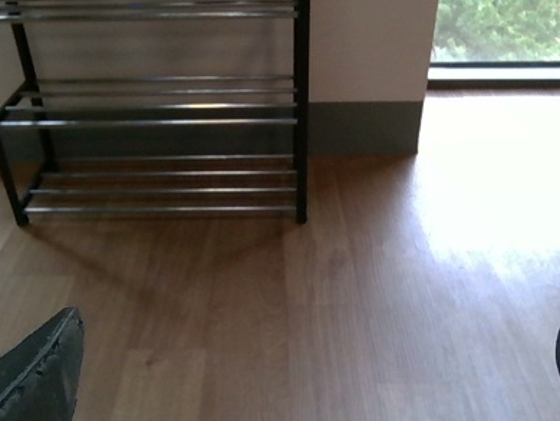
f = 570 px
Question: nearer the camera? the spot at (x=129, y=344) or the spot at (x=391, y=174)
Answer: The spot at (x=129, y=344).

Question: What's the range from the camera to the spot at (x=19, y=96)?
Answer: 1.080 metres.

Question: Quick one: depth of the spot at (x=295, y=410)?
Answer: 0.691 metres.

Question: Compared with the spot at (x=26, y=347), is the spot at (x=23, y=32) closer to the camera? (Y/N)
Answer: N.

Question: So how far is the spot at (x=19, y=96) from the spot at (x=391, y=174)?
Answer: 0.738 metres.

